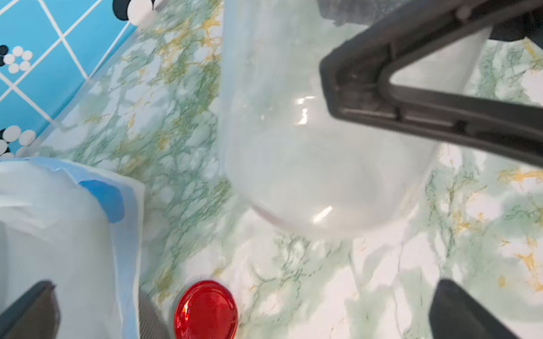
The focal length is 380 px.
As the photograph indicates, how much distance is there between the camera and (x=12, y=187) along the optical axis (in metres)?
0.199

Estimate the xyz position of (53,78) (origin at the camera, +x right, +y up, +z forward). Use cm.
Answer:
(-34.9, 13.6, 56.6)

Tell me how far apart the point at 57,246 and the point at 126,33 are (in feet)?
1.710

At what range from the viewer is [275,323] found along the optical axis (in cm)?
41.3

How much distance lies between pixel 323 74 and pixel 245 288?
0.365 meters

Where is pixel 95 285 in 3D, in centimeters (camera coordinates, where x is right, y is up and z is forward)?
(-9.7, -5.7, 21.6)

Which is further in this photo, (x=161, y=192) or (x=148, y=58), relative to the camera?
(x=148, y=58)

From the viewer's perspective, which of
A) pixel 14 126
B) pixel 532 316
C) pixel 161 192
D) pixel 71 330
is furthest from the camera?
pixel 14 126

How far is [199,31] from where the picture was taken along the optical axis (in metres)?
0.586

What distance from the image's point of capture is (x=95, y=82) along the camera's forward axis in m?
0.575

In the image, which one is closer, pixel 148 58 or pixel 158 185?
pixel 158 185

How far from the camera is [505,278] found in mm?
401

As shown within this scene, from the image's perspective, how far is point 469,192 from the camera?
43.4 cm

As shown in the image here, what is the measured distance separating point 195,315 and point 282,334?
0.089 meters

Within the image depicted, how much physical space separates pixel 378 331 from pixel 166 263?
0.738 ft

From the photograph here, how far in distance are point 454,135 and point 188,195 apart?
1.358ft

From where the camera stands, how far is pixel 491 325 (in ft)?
0.290

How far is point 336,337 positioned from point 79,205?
0.280 m

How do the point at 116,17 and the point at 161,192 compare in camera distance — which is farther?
the point at 116,17

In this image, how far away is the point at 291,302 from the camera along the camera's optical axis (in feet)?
1.371

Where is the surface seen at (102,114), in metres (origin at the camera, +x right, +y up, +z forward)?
(-0.254, 0.078, 0.549)

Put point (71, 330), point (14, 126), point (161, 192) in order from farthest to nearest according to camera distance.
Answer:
point (14, 126) → point (161, 192) → point (71, 330)

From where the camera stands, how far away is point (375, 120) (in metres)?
0.093
